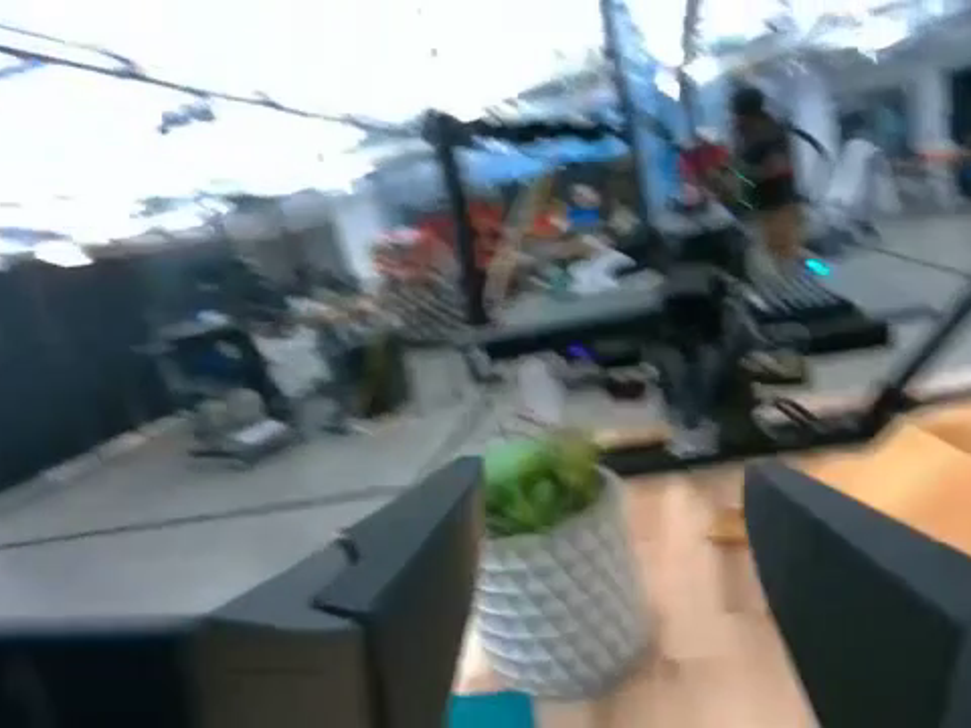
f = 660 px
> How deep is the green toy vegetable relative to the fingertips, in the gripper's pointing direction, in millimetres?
approximately 309 millimetres
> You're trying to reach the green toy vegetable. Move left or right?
left
